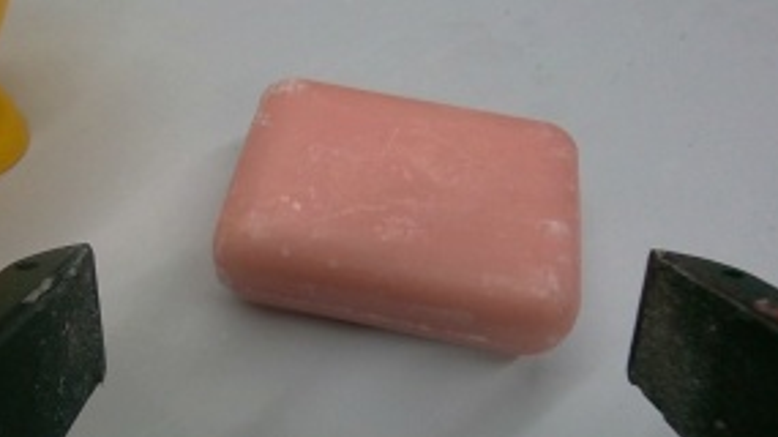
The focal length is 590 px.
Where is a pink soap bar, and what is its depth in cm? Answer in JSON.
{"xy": [399, 217], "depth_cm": 12.3}
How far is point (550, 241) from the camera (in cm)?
12.0
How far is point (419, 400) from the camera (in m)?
0.133
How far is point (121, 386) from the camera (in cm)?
13.3
